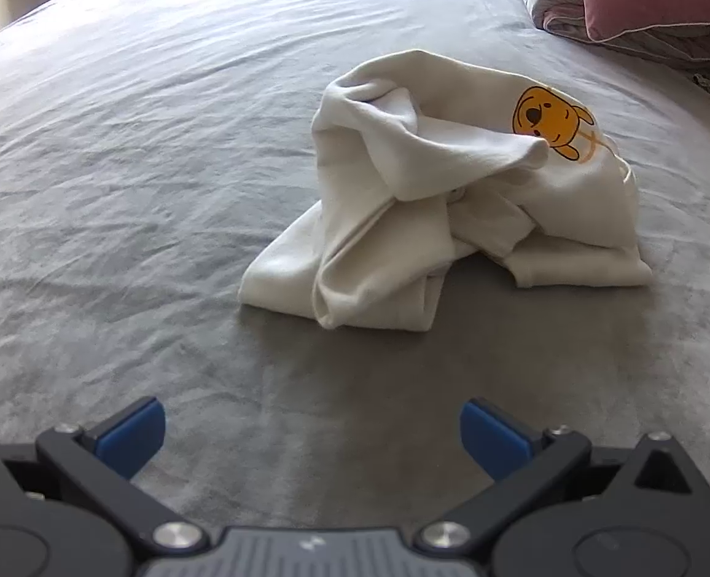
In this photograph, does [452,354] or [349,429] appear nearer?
[349,429]

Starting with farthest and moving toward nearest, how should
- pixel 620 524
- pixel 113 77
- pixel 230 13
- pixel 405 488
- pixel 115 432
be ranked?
pixel 230 13, pixel 113 77, pixel 405 488, pixel 115 432, pixel 620 524

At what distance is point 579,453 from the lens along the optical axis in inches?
3.30

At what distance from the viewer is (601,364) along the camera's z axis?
0.795 ft

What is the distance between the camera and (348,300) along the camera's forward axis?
21.9 centimetres

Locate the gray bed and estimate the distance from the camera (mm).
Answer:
[132,155], 379 mm

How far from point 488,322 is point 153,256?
22.1 centimetres

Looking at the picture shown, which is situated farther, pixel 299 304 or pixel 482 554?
pixel 299 304

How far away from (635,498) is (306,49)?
0.643 m

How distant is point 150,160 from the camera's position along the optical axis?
0.374m

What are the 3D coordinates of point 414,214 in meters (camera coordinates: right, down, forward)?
(0.033, -0.040, 0.248)

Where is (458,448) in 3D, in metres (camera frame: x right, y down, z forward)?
(0.051, 0.076, 0.209)

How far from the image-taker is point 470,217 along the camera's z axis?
0.891 feet

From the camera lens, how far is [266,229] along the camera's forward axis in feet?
1.019

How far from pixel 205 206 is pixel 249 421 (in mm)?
182

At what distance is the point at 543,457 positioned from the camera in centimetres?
8.4

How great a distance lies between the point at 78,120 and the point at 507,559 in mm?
564

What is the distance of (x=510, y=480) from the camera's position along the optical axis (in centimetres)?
7.7
